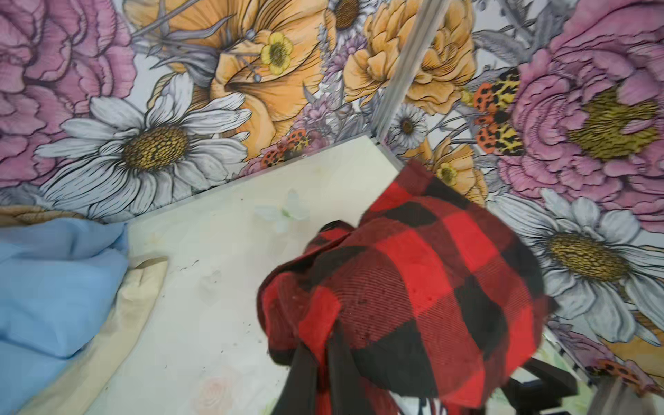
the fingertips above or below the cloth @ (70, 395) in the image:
Above.
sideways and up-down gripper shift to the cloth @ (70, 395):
12.7 inches to the left and 10.1 inches down.
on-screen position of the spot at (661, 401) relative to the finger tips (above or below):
Below.
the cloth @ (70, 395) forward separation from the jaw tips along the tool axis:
4.1 inches.
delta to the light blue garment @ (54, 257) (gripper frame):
14.8 inches to the left, 4.9 inches down and 7.9 inches forward.
